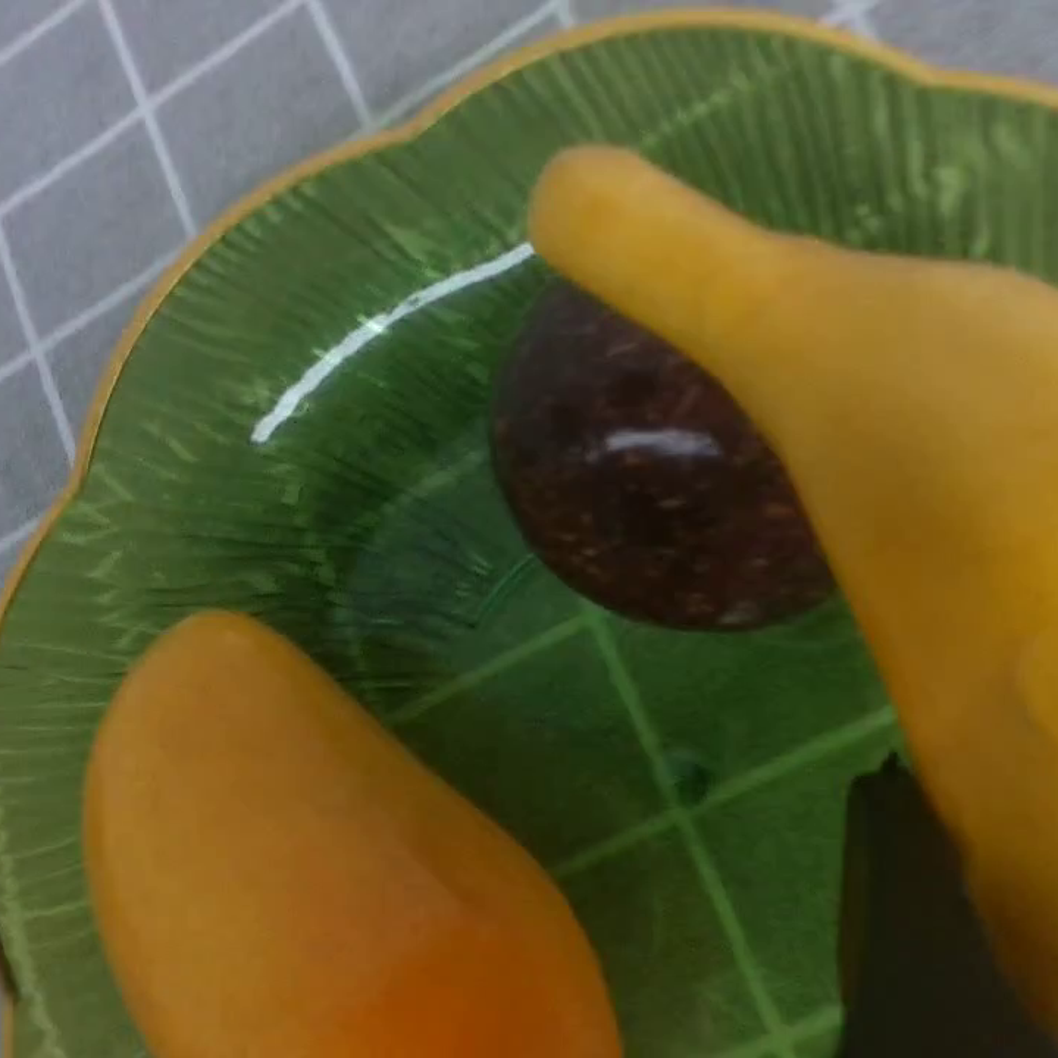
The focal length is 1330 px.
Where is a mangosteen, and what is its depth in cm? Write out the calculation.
Position in the image: (642, 485)
Edge pixels: (500, 372), (805, 609)
Span in the image = √((805 − 500)² + (609 − 372)²) = 386 px
Real span ≈ 6.4 cm
Distance = focal length × real span / span in the image = 1330 × 6.4 / 386 = 22.1 cm
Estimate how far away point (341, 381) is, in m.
0.27
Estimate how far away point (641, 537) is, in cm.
20.8
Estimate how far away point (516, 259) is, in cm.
25.7
